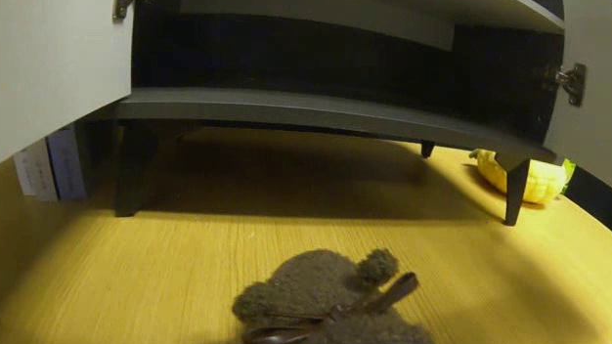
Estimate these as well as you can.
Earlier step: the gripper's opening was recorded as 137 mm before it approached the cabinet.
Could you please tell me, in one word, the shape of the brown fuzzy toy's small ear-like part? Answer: Round
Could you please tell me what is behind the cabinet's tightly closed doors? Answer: The doors are actually open.
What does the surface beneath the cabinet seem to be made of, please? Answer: It seems to be made of wood or a wood-look material.
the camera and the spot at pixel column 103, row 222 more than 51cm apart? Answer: nope
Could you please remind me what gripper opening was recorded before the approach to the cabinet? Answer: 137 mm
